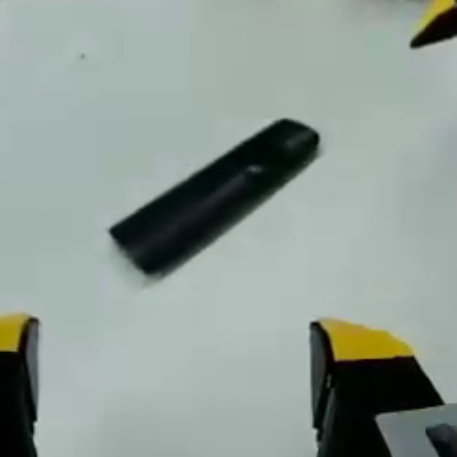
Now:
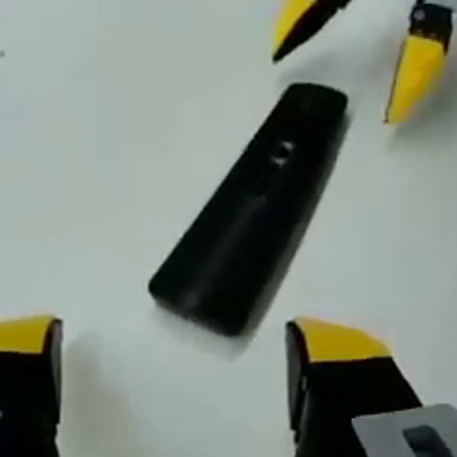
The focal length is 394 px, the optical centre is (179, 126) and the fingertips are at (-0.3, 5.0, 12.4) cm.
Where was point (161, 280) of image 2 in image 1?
[120, 228]
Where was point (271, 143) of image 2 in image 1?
[241, 165]
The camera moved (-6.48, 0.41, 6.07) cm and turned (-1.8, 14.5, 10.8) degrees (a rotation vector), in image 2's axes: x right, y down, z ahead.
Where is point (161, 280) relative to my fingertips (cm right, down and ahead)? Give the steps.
Same point in image 1: (120, 228)
Lens distortion: small
Corrected for the turn = (120, 228) rotated by (1.8, -14.5, -10.8) degrees = (34, 241)
Shift in x = 34 - 161 = -127 px
Pixels from centre = 34 - 179 = -145 px
Depth = (focal length * move right - pixels from centre * move ahead) / shift = (394 * (-6.48) - (-145) * 6.07) / (-127) = (-2553.12 - (-880.15)) / (-127) = -1672.97 / (-127) = 13.2 cm
Right of the camera ≈ -0.6 cm
Down from the camera ≈ 5.4 cm
Offset = (right, down, depth) - fingertips = (-0.6, 5.4, 13.2) - (-0.3, 5.0, 12.4) = (-0.3, 0.4, 0.8) cm
Between the fingers? maybe
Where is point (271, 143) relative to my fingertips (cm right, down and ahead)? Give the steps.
Same point in image 1: (241, 165)
Lens distortion: small
Corrected for the turn = (241, 165) rotated by (1.8, -14.5, -10.8) degrees = (146, 149)
Shift in x = 146 - 271 = -125 px
Pixels from centre = 146 - 179 = -33 px
Depth = (focal length * move right - pixels from centre * move ahead) / shift = (394 * (-6.48) - (-33) * 6.07) / (-125) = (-2553.12 - (-200.31)) / (-125) = -2352.81 / (-125) = 18.8 cm
Right of the camera = (x - centre x) * depth / focal length = (271 - 179) * 18.8 / 394 = 4.4 cm
Down from the camera = (y - centre y) * depth / focal length = (143 - 126) * 18.8 / 394 = 0.8 cm
Offset = (right, down, depth) - fingertips = (4.4, 0.8, 18.8) - (-0.3, 5.0, 12.4) = (4.7, -4.2, 6.4) cm
Between the fingers? no
